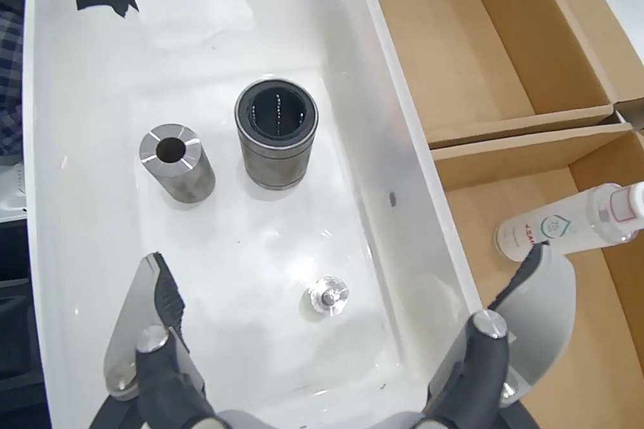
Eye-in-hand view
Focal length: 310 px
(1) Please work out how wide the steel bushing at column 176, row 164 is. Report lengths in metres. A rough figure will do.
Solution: 0.04 metres.
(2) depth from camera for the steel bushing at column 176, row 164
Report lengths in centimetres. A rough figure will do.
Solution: 19 centimetres.
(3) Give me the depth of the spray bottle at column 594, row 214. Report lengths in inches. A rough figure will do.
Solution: 7 inches.
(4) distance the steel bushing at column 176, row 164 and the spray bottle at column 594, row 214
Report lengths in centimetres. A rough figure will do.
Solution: 26 centimetres.
